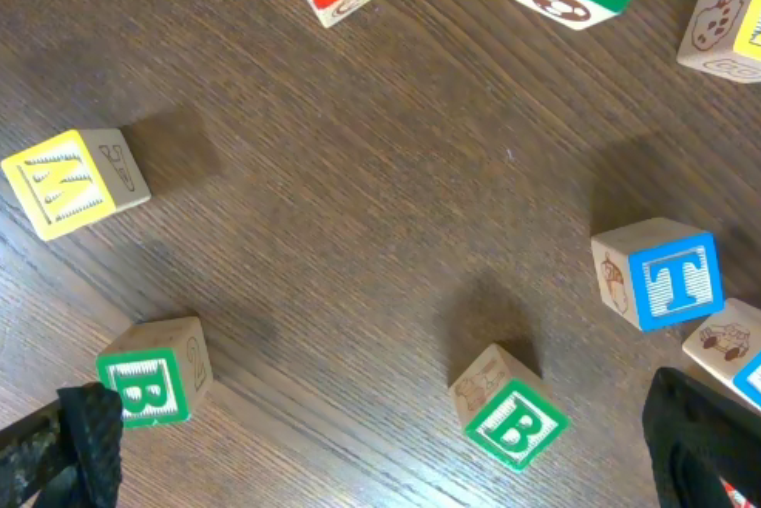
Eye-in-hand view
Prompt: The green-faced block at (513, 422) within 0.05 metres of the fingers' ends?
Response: no

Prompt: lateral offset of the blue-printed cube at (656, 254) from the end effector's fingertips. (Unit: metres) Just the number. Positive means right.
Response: 0.101

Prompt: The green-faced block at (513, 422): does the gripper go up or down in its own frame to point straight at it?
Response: down

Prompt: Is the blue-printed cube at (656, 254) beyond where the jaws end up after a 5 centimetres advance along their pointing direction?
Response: yes

